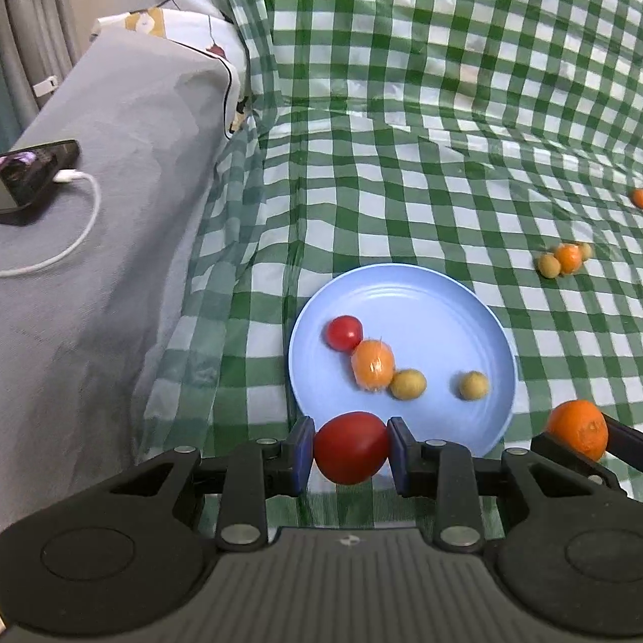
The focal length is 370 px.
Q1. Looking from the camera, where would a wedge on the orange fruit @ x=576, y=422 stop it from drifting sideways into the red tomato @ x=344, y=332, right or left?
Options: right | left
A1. left

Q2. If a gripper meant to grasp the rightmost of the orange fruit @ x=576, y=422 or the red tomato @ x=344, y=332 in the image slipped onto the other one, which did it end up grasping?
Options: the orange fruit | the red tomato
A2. the red tomato

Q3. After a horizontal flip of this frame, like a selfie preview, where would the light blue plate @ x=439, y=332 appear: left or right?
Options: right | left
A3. left

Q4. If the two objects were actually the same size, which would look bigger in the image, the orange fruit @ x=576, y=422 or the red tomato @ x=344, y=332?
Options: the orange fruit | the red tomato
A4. the orange fruit

